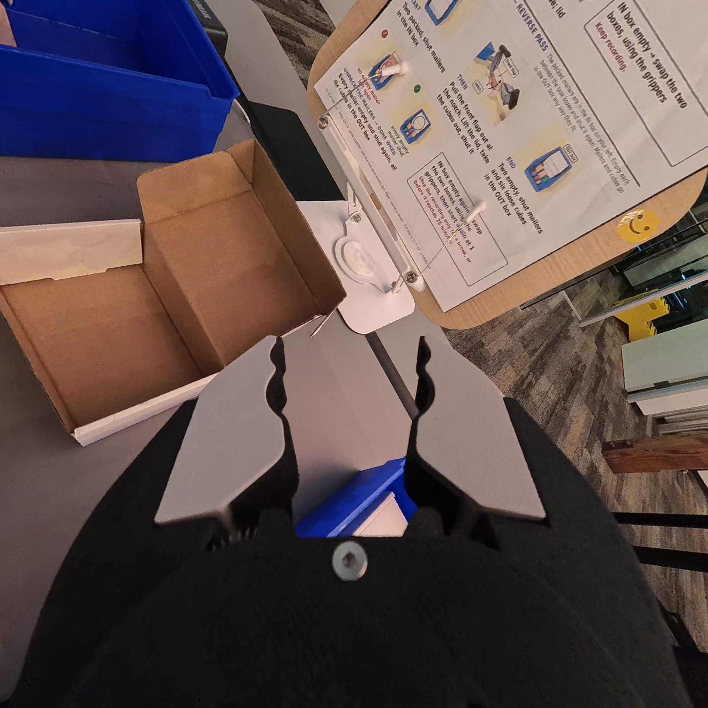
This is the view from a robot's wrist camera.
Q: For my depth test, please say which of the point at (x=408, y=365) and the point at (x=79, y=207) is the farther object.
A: The point at (x=408, y=365) is further away.
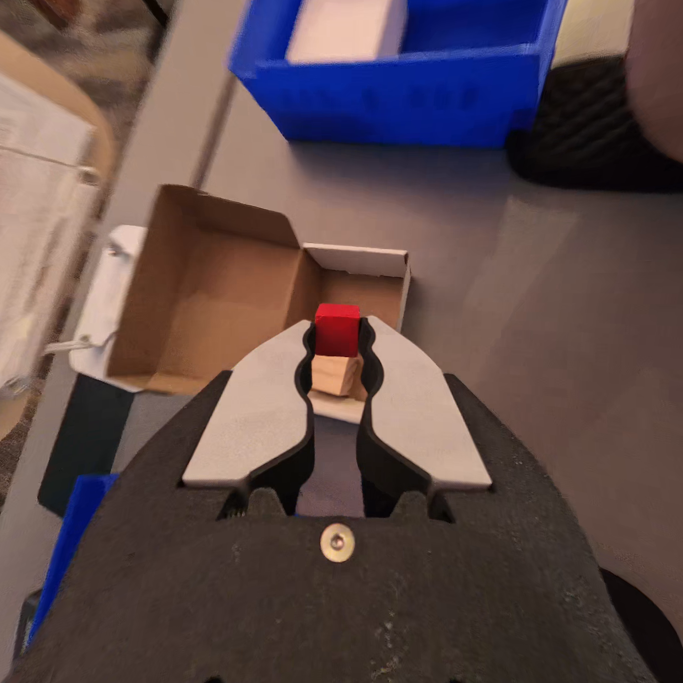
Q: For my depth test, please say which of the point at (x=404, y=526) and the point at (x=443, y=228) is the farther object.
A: The point at (x=443, y=228) is further away.
